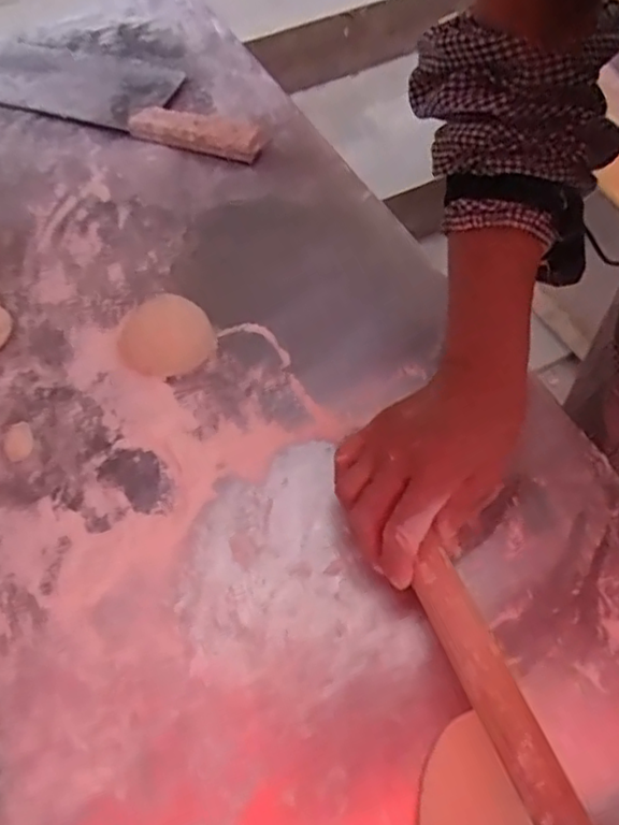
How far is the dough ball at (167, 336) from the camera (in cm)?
51.4
